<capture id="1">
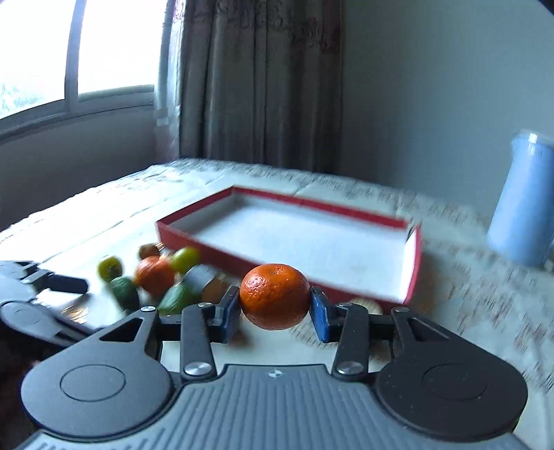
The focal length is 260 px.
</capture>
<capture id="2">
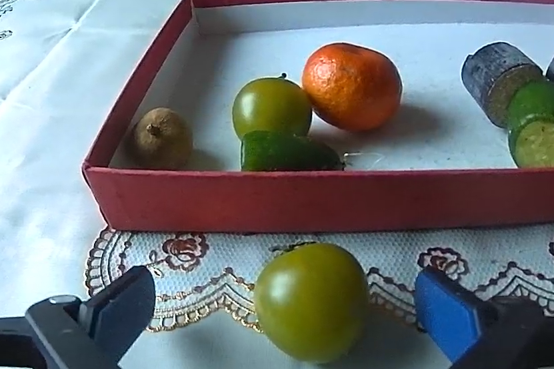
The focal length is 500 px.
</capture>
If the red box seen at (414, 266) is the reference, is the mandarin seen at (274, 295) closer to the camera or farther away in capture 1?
Closer
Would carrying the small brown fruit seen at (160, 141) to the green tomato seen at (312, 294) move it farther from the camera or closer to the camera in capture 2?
Closer
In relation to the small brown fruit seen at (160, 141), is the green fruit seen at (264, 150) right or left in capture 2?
Right
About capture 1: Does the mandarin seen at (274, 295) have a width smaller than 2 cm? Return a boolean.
False
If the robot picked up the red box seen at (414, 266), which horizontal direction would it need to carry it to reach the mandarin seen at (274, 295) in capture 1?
Left
